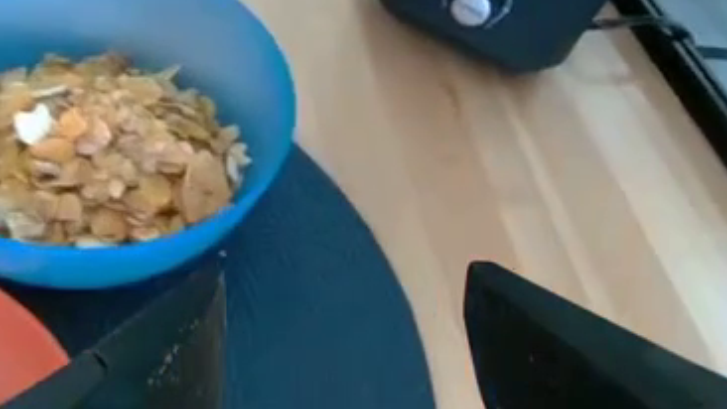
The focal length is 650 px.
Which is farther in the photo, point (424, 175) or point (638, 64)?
point (638, 64)

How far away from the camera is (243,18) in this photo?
11.74 inches

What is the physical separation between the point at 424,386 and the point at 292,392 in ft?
0.197

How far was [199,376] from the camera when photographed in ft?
0.280

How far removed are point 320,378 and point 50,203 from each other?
0.131 metres

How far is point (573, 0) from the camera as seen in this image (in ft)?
1.310

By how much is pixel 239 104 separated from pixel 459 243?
5.38 inches

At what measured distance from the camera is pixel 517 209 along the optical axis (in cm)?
38.1

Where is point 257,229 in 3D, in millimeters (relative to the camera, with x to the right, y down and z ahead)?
(-52, 12, 308)

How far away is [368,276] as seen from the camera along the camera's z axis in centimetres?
31.4

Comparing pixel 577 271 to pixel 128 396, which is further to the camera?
pixel 577 271

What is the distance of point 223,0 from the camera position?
0.986 feet

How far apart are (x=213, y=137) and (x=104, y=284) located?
0.310 ft

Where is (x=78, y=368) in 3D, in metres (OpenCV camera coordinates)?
(-0.031, 0.018, 0.068)

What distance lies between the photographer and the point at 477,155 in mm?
398

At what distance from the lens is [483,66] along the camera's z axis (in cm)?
45.5

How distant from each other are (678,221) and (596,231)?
0.065 m

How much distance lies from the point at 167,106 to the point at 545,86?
27.9 centimetres

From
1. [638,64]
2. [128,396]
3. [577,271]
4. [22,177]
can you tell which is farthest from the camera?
[638,64]

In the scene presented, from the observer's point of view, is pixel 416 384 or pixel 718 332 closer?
pixel 416 384

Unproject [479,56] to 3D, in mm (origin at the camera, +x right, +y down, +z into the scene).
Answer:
(75, -99, 446)

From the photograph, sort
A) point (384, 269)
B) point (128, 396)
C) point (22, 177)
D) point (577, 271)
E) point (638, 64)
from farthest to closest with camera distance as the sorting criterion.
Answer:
point (638, 64) > point (577, 271) > point (384, 269) > point (22, 177) > point (128, 396)

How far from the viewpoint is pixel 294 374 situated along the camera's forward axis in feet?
0.891
